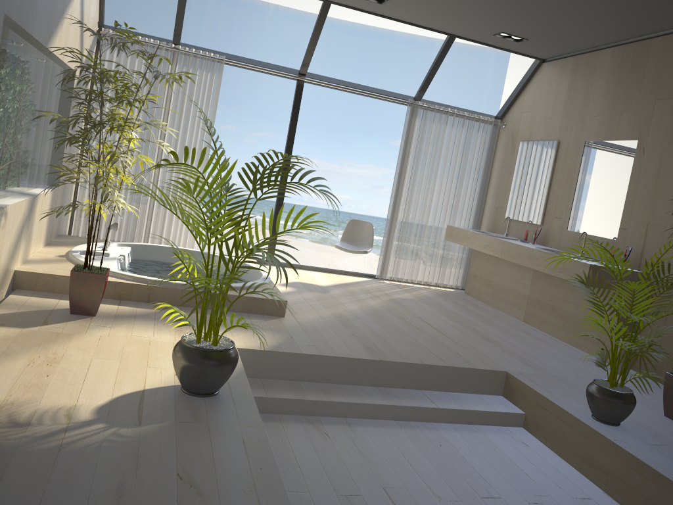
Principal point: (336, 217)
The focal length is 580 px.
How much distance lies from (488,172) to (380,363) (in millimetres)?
3905

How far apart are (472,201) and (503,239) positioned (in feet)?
4.12

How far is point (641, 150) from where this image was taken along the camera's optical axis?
487 cm

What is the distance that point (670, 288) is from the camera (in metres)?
3.34

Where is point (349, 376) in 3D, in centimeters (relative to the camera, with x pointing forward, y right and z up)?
(361, 8, -99)

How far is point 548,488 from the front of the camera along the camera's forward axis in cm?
292

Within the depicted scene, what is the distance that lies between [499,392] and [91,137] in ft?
10.1

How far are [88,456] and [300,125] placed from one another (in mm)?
15065

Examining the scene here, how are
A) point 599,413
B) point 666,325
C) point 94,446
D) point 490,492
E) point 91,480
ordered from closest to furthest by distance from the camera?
point 91,480
point 94,446
point 490,492
point 599,413
point 666,325

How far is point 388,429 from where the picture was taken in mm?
3281

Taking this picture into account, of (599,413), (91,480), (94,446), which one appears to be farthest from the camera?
(599,413)

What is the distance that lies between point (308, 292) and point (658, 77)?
11.5 feet

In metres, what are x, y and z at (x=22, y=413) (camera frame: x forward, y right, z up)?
(2.18, -1.18, -0.73)

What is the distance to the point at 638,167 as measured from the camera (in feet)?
16.0

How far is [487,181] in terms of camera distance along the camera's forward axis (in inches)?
273

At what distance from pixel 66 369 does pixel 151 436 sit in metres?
0.73

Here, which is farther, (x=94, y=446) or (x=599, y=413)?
(x=599, y=413)

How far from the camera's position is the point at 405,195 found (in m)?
6.68

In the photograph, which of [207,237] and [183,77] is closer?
[207,237]

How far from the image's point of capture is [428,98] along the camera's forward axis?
55.1 feet

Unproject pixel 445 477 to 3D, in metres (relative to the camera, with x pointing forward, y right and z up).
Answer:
(2.85, 0.53, -1.27)

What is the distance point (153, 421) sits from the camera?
2302 mm

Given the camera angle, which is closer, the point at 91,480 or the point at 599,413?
the point at 91,480
